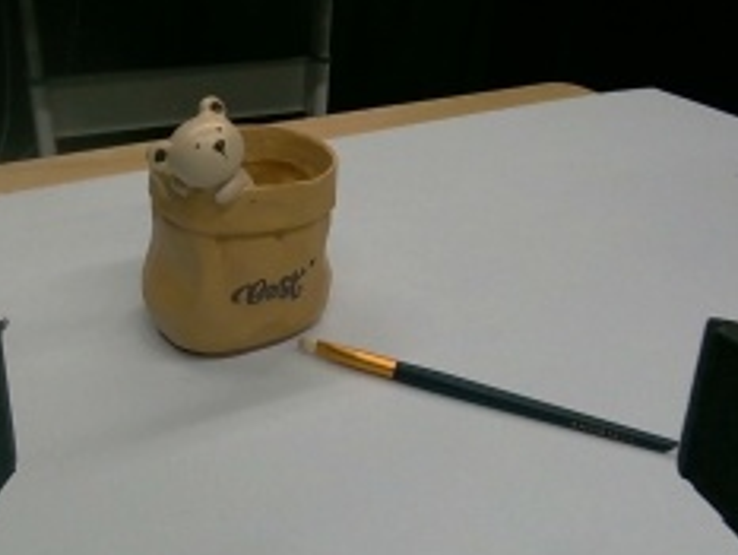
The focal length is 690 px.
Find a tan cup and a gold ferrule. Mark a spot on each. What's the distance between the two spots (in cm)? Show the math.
Tan cup: at (235, 264), depth ~ 27.0 cm
Gold ferrule: at (365, 359), depth ~ 29.0 cm
Offset across the image ~ 6.6 cm
Depth offset = 29.0 - 27.0 = 2.0 cm
Total distance = sqrt(offset across the image**2 + depth offset**2) = sqrt(6.6**2 + 2.0**2) = 6.9 cm
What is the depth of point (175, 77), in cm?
174.2
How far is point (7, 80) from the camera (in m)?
1.59
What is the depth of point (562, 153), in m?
0.51
